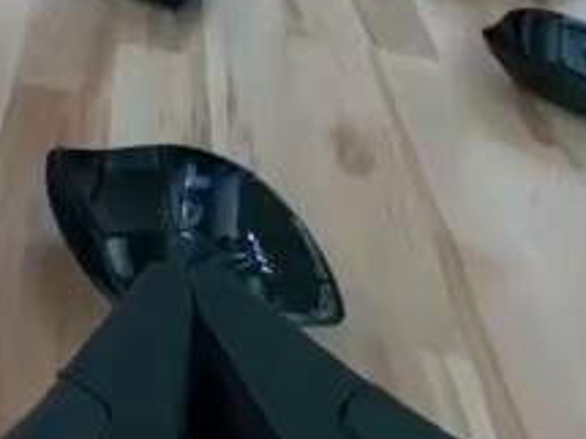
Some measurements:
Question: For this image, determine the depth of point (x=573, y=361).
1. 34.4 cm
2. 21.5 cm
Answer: 1. 34.4 cm

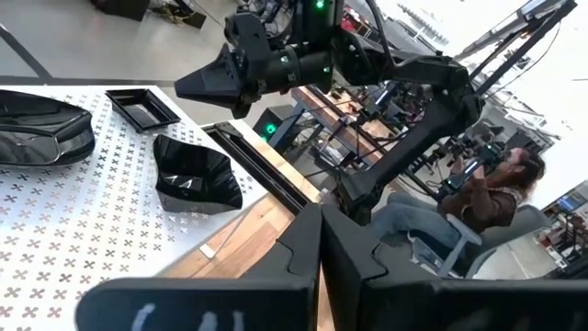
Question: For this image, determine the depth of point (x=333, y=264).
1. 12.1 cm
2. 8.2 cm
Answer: 2. 8.2 cm

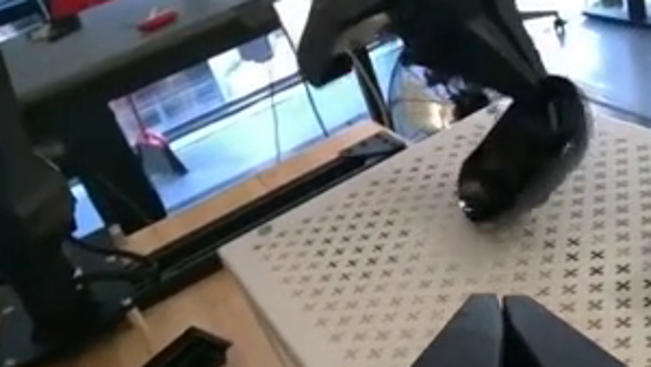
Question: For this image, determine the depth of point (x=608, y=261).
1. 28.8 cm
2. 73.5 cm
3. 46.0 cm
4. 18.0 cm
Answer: 1. 28.8 cm

